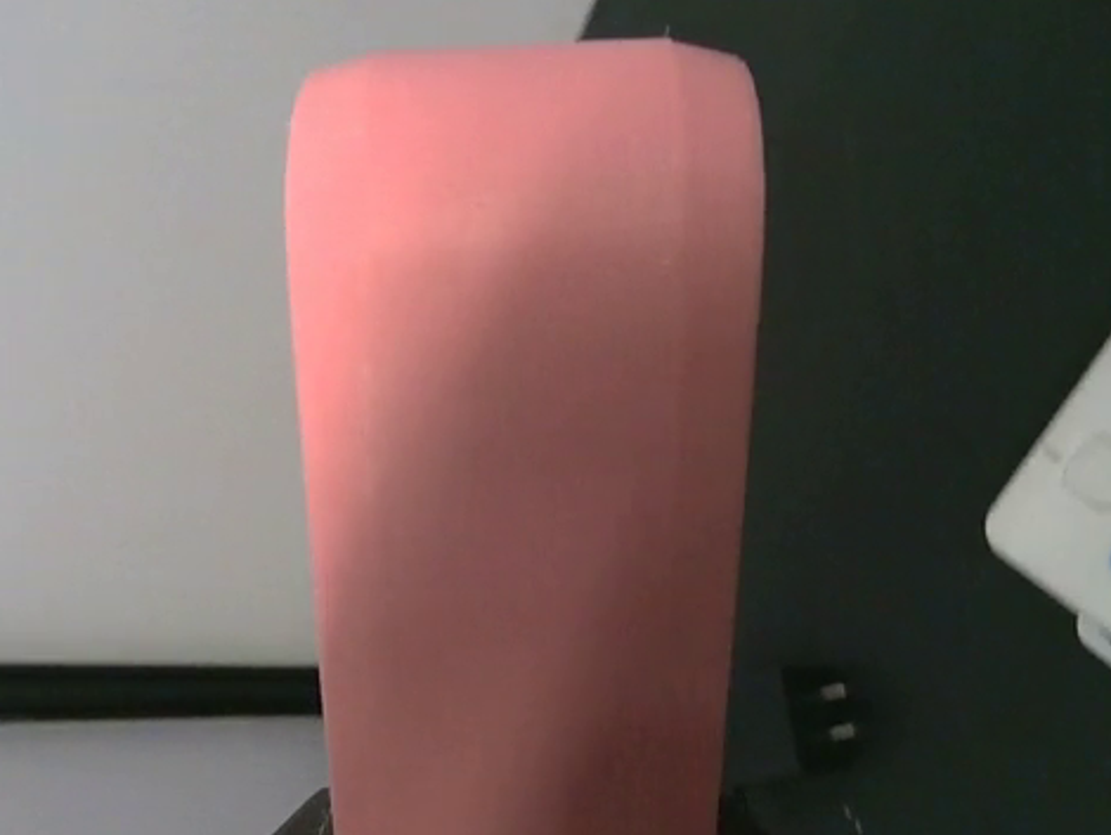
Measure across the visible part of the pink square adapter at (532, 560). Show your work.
True span ≈ 3.3 cm
Edges: (313, 560), (736, 560)
Span in the image = 736 - 313 = 423 px
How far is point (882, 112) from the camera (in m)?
0.32
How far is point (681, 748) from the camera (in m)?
0.07
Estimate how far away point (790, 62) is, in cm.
35.8
